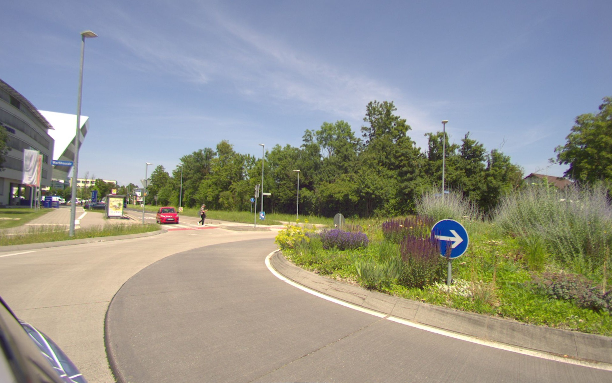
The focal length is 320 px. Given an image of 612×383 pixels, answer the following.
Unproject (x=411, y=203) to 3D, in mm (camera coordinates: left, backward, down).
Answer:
(-12310, -35341, 1382)

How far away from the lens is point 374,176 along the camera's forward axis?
120 ft

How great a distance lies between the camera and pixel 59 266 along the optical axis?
8.24 meters

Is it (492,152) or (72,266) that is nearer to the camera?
(72,266)

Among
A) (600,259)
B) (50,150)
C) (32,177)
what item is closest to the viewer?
(600,259)

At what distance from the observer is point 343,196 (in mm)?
39456

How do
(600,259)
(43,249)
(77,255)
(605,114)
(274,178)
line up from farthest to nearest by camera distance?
(274,178), (605,114), (43,249), (77,255), (600,259)

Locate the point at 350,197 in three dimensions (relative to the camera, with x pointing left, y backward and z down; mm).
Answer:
(-5843, -37541, 783)

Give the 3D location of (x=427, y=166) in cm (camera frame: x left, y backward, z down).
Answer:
(-1459, -3668, -274)

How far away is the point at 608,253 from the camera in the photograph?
5451mm

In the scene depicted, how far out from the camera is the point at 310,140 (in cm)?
6142

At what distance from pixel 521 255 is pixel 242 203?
59335 mm

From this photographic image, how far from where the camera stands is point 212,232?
2251 centimetres

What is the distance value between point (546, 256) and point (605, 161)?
44.2 m

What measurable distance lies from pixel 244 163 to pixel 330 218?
36975mm

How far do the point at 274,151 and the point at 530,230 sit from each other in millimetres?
54258

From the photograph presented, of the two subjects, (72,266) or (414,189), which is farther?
(414,189)

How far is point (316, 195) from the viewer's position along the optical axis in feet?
147

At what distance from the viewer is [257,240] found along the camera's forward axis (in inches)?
649

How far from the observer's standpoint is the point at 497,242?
5.39m

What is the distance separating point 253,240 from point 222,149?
206ft

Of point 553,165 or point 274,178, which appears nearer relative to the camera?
point 553,165

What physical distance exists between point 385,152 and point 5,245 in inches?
1434
